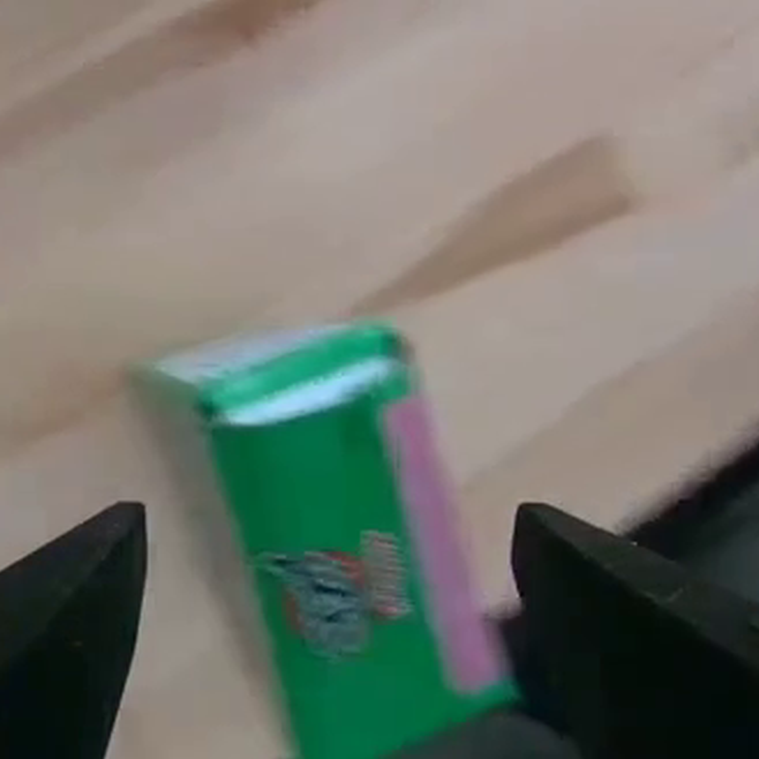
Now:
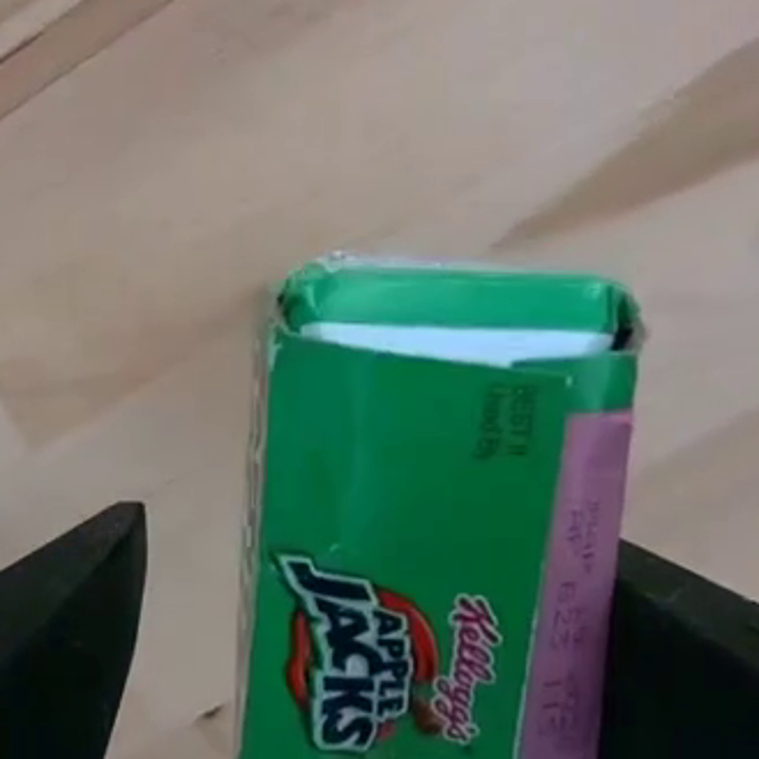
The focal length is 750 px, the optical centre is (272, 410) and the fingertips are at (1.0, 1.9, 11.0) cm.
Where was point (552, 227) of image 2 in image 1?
[380, 302]
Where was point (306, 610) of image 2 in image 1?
[290, 582]
